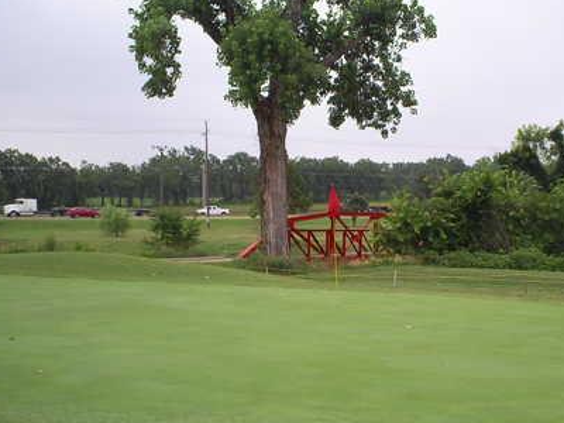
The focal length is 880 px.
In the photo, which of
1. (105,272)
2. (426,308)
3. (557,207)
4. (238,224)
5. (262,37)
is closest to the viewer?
(426,308)

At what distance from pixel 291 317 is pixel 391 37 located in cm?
2400

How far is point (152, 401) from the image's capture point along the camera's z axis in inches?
296

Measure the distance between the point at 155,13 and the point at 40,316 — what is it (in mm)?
21398

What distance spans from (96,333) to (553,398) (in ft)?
19.4

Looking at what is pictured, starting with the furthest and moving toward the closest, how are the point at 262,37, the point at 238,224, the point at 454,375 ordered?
the point at 238,224 → the point at 262,37 → the point at 454,375

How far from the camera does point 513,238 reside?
120ft

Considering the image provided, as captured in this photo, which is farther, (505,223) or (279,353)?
(505,223)

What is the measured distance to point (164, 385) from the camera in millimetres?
8112

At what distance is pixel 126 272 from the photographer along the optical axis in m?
23.9

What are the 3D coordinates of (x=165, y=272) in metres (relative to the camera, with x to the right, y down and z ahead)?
(-3.21, 1.70, 24.36)

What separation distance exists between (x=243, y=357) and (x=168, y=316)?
3.74 m

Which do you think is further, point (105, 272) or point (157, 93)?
point (157, 93)

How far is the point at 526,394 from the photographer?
25.7ft

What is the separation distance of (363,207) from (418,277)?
48174 millimetres

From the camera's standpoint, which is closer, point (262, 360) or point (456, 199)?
point (262, 360)

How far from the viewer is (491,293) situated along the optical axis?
879 inches

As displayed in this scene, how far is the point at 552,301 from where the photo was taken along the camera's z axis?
1977 centimetres

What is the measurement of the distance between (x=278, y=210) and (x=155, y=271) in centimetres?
1156

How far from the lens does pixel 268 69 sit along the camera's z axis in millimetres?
32106

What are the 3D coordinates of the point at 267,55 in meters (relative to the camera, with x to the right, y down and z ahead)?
(-0.52, -5.57, 31.70)

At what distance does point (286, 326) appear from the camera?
11.9 metres

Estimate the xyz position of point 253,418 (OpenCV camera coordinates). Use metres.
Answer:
(-0.23, 1.65, 6.95)
